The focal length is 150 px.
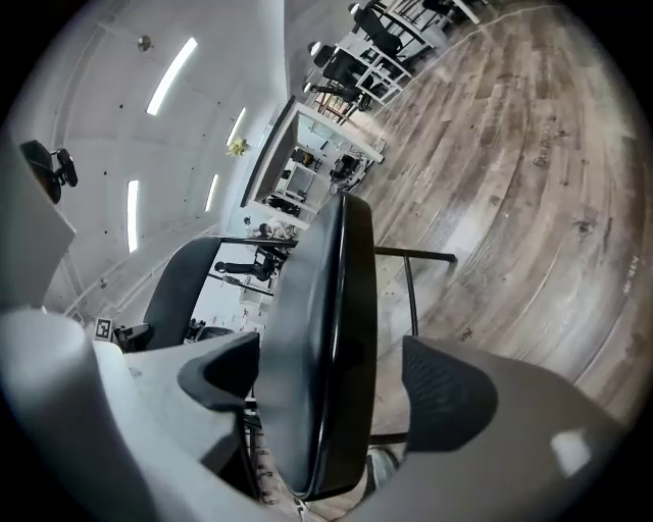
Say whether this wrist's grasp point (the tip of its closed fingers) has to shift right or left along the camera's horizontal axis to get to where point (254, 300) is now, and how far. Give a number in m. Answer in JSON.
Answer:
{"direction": "left", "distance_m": 1.939}

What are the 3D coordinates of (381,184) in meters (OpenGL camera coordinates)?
(0.345, 0.486, -0.908)

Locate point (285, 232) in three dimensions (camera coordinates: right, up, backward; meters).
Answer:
(-1.003, 0.607, -3.498)

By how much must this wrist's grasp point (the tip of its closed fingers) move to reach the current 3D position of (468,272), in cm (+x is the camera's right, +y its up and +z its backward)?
(38.9, 1.5, -22.1)

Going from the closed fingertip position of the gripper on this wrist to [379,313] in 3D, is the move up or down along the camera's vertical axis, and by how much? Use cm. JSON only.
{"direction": "down", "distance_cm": 16.7}

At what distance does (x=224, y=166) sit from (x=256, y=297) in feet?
15.499

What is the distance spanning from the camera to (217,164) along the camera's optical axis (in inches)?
167.31

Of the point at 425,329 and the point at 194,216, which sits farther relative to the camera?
the point at 194,216

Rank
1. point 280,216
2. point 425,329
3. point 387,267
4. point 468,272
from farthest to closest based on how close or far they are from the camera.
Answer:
point 280,216 > point 387,267 > point 425,329 > point 468,272

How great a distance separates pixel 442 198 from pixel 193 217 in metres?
6.718

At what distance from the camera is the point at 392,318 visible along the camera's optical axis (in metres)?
0.512

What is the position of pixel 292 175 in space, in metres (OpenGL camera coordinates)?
(-1.178, 2.753, -4.651)

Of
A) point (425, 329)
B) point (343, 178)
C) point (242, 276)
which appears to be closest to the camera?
point (425, 329)

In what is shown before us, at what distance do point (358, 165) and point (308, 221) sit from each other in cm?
170.5

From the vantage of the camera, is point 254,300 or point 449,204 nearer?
point 449,204

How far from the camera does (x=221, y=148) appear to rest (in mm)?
3950

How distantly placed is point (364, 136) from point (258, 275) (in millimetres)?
2496

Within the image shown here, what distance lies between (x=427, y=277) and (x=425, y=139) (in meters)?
0.766

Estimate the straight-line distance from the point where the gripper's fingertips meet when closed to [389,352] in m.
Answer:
0.499

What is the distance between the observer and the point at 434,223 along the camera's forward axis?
48.2cm

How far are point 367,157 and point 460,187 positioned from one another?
3.502 ft

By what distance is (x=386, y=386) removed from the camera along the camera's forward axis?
0.408 meters

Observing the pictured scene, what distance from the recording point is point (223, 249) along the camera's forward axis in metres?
4.753

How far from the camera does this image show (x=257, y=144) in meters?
4.348

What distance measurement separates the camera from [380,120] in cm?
133.6

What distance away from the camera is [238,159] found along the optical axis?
4.432m
